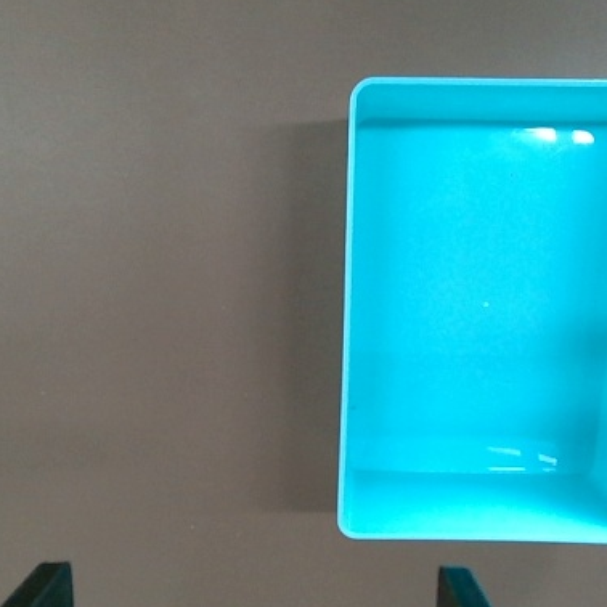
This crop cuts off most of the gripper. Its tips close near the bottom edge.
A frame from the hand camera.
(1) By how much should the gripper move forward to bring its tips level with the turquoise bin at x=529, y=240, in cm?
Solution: approximately 35.6 centimeters
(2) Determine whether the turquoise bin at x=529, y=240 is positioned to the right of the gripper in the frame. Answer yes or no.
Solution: yes
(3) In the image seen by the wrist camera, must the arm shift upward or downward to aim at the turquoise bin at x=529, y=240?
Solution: up
